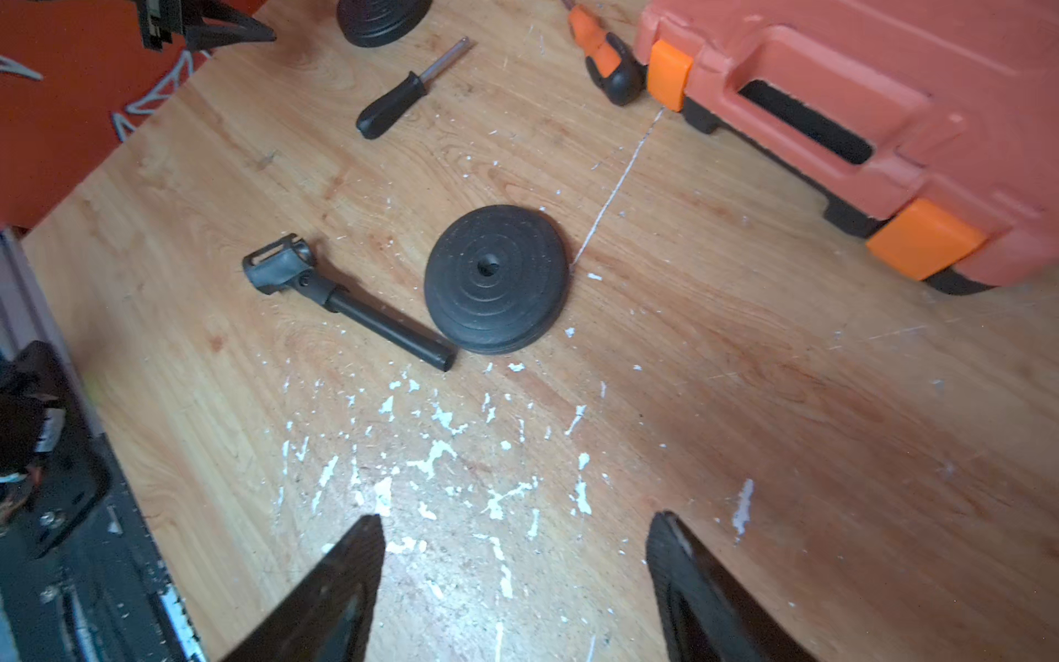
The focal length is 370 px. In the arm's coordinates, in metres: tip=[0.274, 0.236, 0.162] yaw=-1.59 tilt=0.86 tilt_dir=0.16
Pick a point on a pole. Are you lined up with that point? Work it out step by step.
Pole: pixel (390, 326)
Where the gripper would land if lowered vertically: (568, 504)
Gap right in the image ≈ -0.128 m
Gap up in the image ≈ 0.113 m
Image right, in the arm's axes = (cos(yaw), sin(yaw)) = (cos(-1.59), sin(-1.59)) = (-0.019, -1.000)
Image up, in the arm's axes = (-sin(yaw), cos(yaw)) = (1.000, -0.019)
Move = gap right · image right + gap up · image up = -0.128 · (-0.019, -1.000) + 0.113 · (1.000, -0.019) = (0.115, 0.126) m
Goal = tip + move = (0.274, 0.236) + (0.115, 0.126) = (0.389, 0.362) m
Distance to move = √(0.115² + 0.126²) = 0.171 m
Lined up (within 0.02 m)? 0.171 ≥ 0.02, so no
